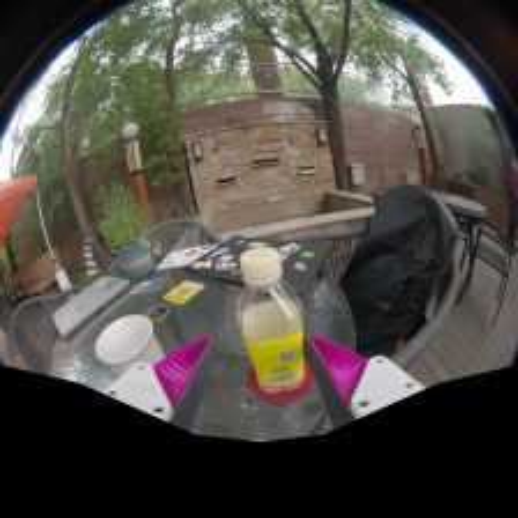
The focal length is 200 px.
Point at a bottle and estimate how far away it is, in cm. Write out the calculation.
Pixel: (269, 311)
Opposite edges: (239, 321), (301, 318)
Size in pixels = √((301 - 239)² + (321 - 318)²) = 62 px
Physical size ≈ 4.2 cm
Depth = focal length × physical size / size in pixels = 200 × 4.2 / 62 = 13.5 cm
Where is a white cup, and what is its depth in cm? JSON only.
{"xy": [130, 341], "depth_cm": 22.8}
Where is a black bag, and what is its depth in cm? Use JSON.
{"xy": [403, 255], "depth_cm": 33.4}
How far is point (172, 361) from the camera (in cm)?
10.2
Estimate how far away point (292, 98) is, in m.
2.828
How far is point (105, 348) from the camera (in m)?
0.192
